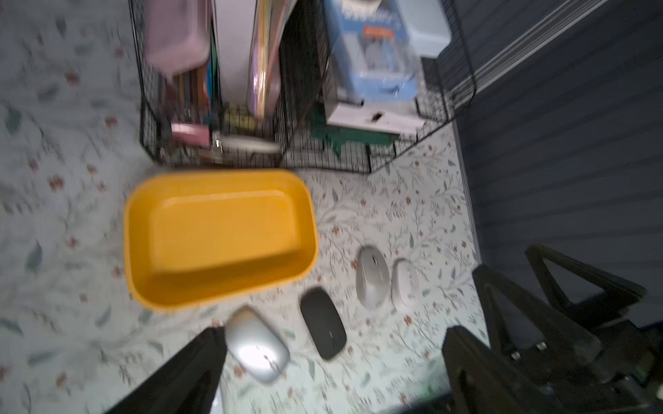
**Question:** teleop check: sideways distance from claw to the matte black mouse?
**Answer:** left 0.8 cm

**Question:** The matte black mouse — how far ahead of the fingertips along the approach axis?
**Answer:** 20.9 cm

